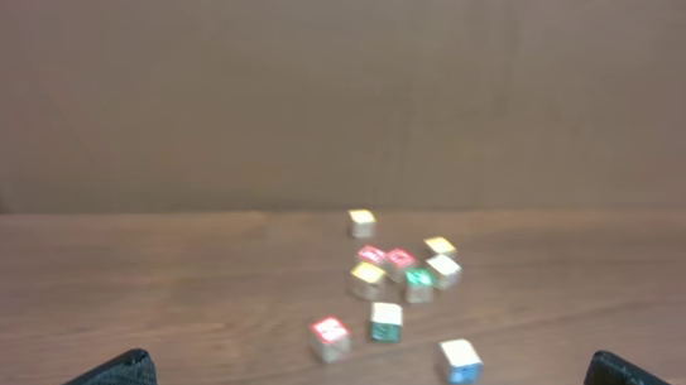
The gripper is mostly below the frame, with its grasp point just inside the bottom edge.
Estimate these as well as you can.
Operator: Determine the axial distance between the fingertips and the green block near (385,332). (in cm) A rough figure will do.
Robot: 29
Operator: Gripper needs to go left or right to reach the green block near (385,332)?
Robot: right
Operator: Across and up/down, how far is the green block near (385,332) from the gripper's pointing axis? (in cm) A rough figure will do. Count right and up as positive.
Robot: 2, -23
